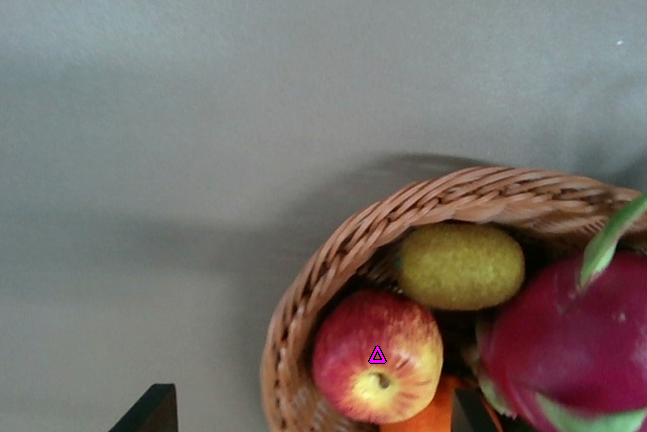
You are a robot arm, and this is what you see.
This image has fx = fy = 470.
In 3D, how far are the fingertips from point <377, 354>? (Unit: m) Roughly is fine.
0.07
